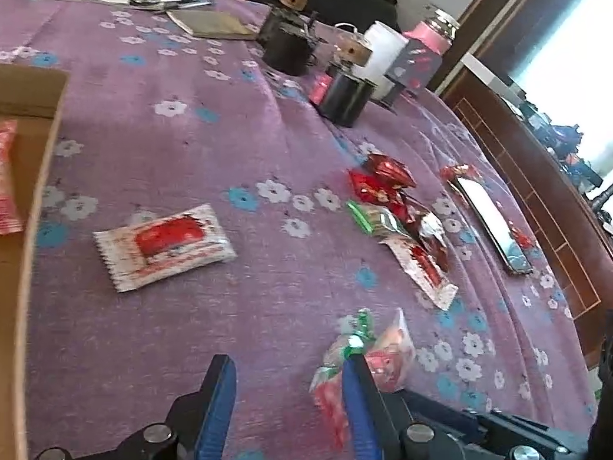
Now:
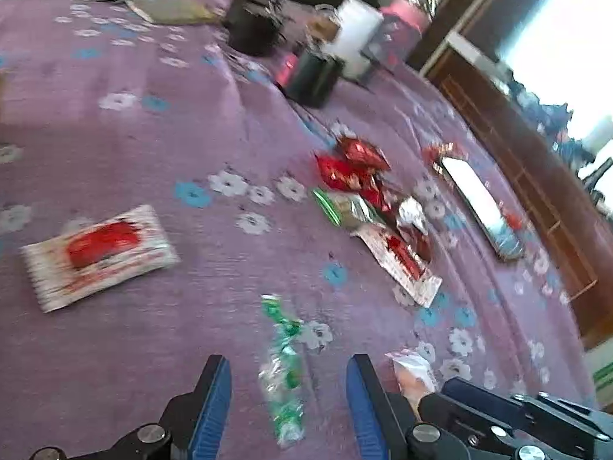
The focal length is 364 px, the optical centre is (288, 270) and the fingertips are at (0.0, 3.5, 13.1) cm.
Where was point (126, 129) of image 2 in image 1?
[180, 134]
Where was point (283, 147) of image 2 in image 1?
[319, 161]
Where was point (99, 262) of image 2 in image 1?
[166, 252]
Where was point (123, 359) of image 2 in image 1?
[187, 341]
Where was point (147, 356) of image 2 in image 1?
[208, 339]
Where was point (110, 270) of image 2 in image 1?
[176, 260]
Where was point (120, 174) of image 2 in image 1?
[176, 175]
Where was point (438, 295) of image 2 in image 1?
[455, 301]
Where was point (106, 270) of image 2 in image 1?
[172, 259]
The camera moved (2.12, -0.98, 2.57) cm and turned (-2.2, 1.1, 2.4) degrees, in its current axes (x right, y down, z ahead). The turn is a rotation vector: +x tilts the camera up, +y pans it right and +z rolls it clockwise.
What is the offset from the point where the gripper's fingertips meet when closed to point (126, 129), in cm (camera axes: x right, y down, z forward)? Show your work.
Same point in image 1: (180, 134)
Lens distortion: too large to triangulate
Estimated depth: about 21.6 cm
Right of the camera: about -11.0 cm
Down from the camera: about -9.6 cm
Offset = (right, down, depth) - fingertips = (-11.0, -9.6, 21.6) - (0.0, 3.5, 13.1) = (-11.0, -13.1, 8.5) cm
Between the fingers? no
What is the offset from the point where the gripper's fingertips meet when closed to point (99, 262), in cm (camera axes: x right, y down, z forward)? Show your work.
Same point in image 1: (166, 252)
Lens distortion: too large to triangulate
Estimated depth: about 15.3 cm
Right of the camera: about -8.8 cm
Down from the camera: about -0.4 cm
Offset = (right, down, depth) - fingertips = (-8.8, -0.4, 15.3) - (0.0, 3.5, 13.1) = (-8.8, -3.9, 2.2) cm
Between the fingers? no
